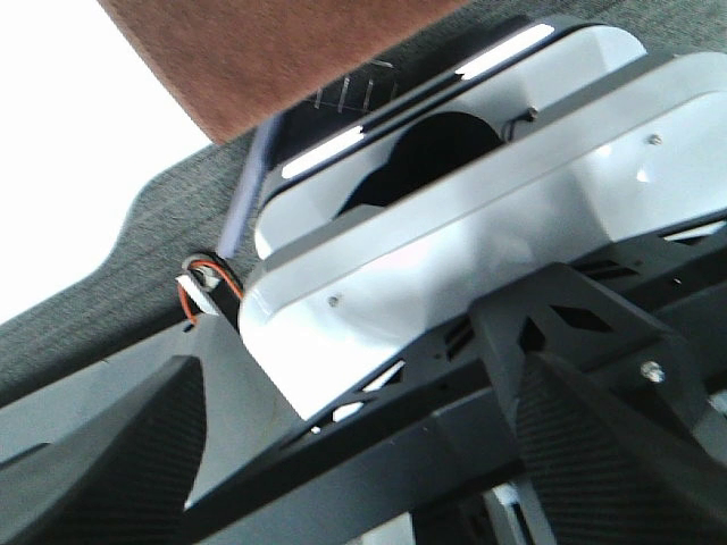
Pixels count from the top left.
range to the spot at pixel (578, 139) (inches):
17.2
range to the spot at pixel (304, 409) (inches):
20.7
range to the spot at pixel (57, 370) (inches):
44.6
